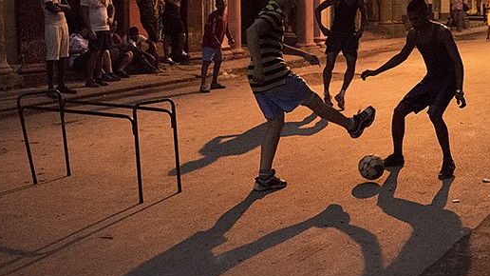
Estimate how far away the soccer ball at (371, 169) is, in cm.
661.7
